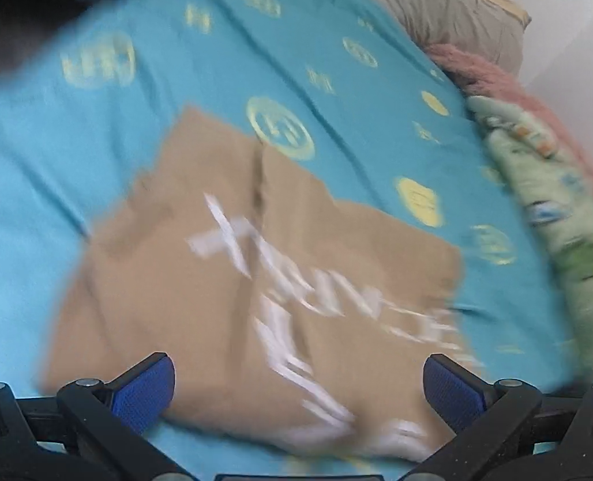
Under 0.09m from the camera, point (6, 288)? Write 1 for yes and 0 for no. 0
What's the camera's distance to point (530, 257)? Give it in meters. 0.617m
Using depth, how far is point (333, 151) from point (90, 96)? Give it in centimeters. 25.3cm
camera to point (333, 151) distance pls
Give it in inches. 17.8in
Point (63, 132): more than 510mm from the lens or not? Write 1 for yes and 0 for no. 0
